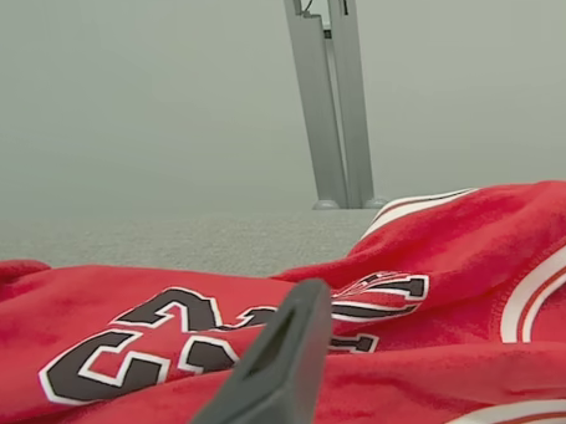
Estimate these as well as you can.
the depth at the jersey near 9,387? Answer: ~292 mm.
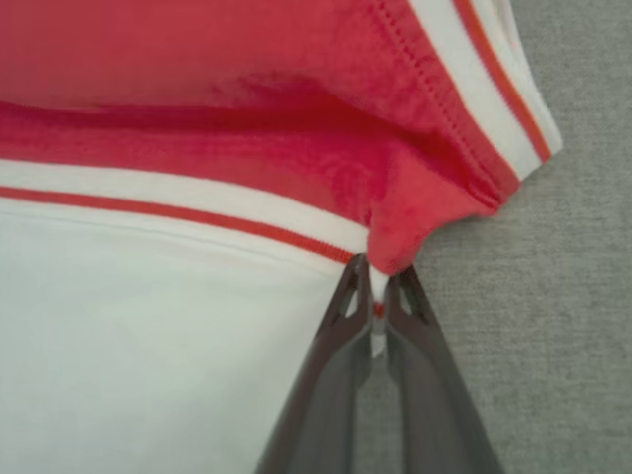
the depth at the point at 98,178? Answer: ~125 mm.
